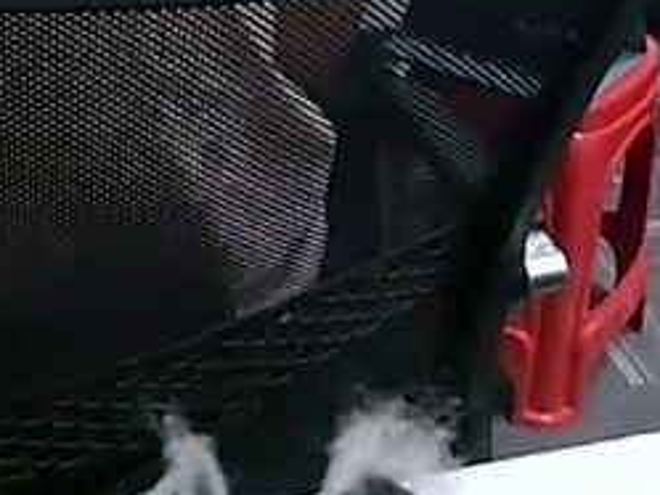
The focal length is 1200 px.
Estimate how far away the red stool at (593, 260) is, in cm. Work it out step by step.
Real span: about 38.9 cm
Edges: (543, 426), (659, 46)
Span in the image = sqrt((659 - 543)^2 + (426 - 46)^2) = 397 px
Distance = focal length * real span / span in the image = 1200 * 38.9 / 397 = 117.6 cm
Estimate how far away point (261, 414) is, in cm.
68.2
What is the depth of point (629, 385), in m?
1.251
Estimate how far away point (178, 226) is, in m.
0.563
